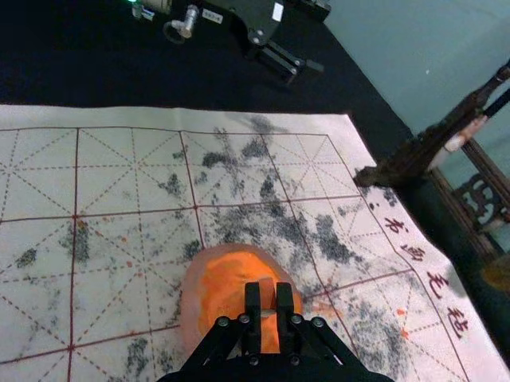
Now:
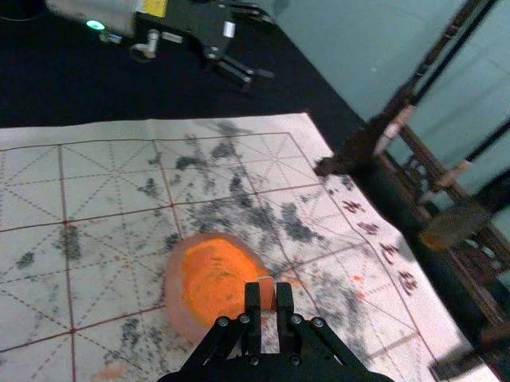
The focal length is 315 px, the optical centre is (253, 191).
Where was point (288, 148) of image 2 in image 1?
[326, 152]
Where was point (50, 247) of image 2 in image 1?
[56, 244]
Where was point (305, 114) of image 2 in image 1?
[347, 116]
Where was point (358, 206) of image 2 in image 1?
[402, 225]
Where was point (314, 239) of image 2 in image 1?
[352, 260]
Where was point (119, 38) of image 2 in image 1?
[153, 15]
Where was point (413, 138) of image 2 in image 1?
[481, 155]
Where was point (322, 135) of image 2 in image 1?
[363, 141]
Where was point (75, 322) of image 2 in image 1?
[75, 338]
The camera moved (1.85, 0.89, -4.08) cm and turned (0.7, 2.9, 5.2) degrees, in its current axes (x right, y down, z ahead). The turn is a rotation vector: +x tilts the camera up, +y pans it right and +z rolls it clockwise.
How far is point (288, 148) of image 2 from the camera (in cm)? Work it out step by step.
Match in image 1: (326, 152)
Lens distortion: small
Corrected for the turn = (326, 152) rotated by (-0.7, -2.9, -5.2) degrees = (306, 151)
Shift in x = 306 − 288 = 18 px
Pixels from centre = 306 − 253 = 53 px
Depth = (focal length × move right − pixels from centre × move ahead) ÷ shift = (315 × 1.85 − 53 × (-4.08)) ÷ 18 = (582.75 − (-216.24)) ÷ 18 = 798.99 ÷ 18 = 44.4 cm
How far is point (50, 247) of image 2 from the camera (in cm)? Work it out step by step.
Match in image 1: (56, 244)
Lens distortion: small
Corrected for the turn = (56, 244) rotated by (-0.7, -2.9, -5.2) degrees = (39, 269)
Shift in y = 269 − 247 = 22 px
Pixels from centre = 269 − 191 = 78 px
Depth = (focal length × move down − pixels from centre × move ahead) ÷ shift = (315 × 0.89 − 78 × (-4.08)) ÷ 22 = (280.35 − (-318.24)) ÷ 22 = 598.59 ÷ 22 = 27.2 cm
